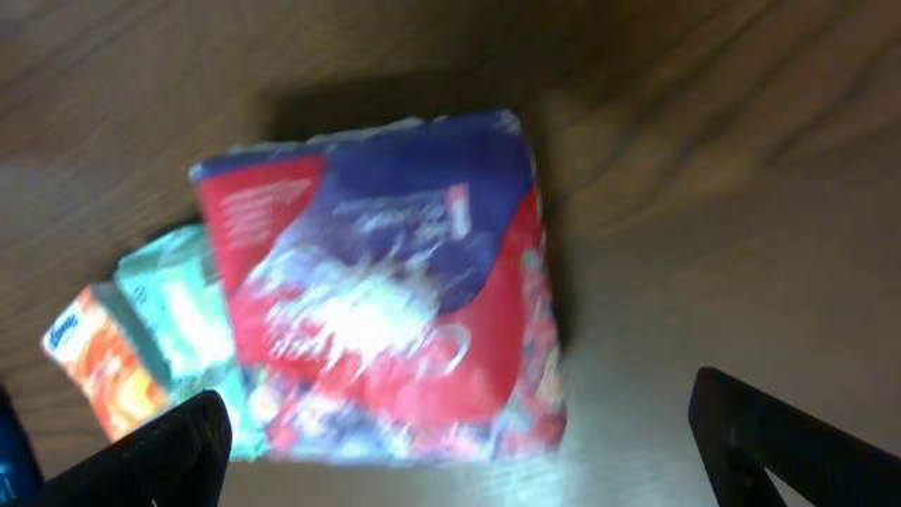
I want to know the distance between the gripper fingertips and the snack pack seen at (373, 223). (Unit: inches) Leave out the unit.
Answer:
3.1
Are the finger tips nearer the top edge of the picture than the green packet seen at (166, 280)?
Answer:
no
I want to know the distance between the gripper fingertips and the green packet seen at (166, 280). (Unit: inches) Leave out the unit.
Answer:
7.2
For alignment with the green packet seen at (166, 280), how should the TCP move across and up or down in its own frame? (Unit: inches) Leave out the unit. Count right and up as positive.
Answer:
(-5.3, -1.3)
